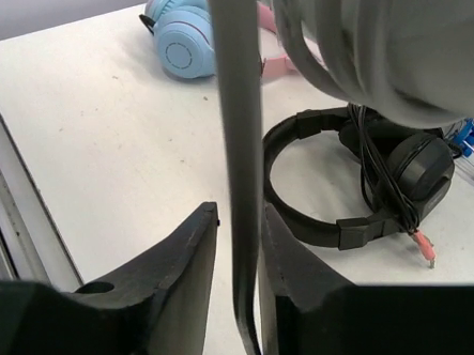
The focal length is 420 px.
Input: If each half of the frame held a separate inventory, which half's inventory, left or right, would contain the headphones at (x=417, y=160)?
Output: Right
Input: To slide the headphones toward the centre of the photo, which side of it should I push, right or left?
Output: Right
Input: Camera's-eye view: which sideways move, left or right, would risk hitting the ear cup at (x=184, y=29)?
Output: Left
